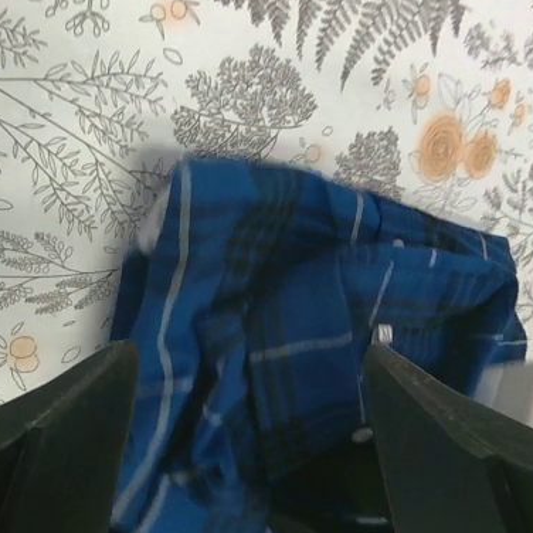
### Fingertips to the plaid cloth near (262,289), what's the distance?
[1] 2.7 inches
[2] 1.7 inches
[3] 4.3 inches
3

